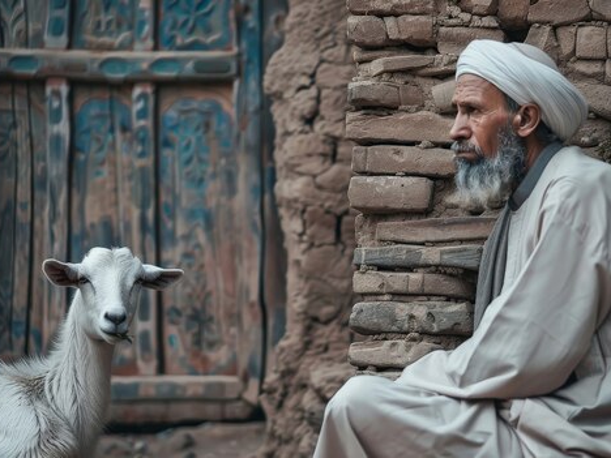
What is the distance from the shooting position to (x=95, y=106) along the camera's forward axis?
7.32 meters

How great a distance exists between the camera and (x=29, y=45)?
7.32m

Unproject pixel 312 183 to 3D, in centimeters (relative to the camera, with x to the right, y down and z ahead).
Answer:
(3, -20, 693)

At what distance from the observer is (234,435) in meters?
7.29

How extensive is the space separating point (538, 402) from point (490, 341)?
0.23m

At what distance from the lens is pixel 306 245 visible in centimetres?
699

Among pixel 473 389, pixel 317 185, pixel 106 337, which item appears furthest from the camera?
pixel 317 185

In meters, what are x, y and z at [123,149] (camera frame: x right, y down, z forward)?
(-0.85, -0.37, 7.32)

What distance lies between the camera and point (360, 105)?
18.5ft

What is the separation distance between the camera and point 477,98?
16.8 feet

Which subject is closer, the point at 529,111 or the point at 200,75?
the point at 529,111

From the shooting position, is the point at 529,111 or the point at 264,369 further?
the point at 264,369

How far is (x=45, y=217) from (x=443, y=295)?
2.52m

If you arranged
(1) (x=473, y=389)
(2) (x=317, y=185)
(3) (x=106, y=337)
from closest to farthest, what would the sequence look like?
(1) (x=473, y=389) → (3) (x=106, y=337) → (2) (x=317, y=185)

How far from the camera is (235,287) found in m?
7.34

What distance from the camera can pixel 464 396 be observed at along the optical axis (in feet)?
15.6

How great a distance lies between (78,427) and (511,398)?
1.79 metres

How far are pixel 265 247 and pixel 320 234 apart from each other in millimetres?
425

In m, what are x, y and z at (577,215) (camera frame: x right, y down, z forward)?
(0.83, -0.04, 4.75)

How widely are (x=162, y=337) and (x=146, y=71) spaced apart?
1249mm

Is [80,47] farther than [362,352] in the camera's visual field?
Yes

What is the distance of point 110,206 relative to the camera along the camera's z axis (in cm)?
732

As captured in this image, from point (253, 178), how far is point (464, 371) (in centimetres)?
270
